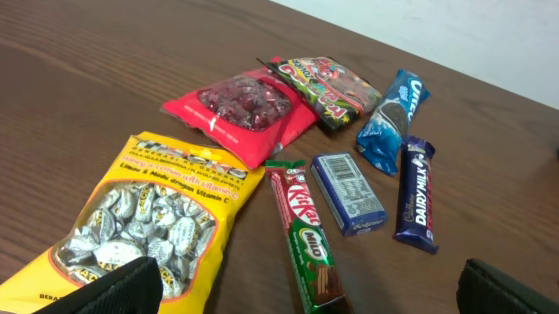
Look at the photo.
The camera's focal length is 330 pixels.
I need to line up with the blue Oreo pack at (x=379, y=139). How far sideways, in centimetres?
7.1 right
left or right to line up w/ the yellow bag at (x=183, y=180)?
left
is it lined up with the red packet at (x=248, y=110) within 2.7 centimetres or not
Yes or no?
No
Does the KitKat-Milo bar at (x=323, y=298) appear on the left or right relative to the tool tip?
right
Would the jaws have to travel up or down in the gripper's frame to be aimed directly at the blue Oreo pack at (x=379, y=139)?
down
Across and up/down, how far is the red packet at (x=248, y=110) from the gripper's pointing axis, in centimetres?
5.5 left; 2.1 down
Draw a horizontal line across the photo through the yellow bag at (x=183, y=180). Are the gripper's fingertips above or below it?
Below
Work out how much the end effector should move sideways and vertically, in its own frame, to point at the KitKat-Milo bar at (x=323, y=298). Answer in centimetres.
1.1 right; 10.4 down
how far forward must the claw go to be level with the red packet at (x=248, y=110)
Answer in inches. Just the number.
8.9
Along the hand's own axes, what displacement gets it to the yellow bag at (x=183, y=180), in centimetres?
9.1 left; 4.7 down; 13.8 forward
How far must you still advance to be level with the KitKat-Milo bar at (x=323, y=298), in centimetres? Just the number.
8.1
